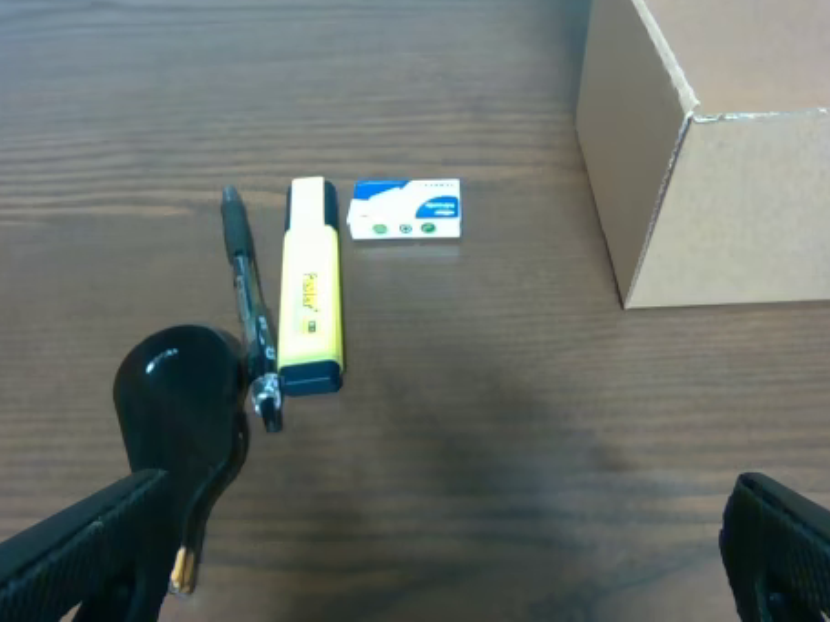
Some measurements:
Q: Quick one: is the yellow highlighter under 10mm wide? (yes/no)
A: no
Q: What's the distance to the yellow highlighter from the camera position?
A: 252mm
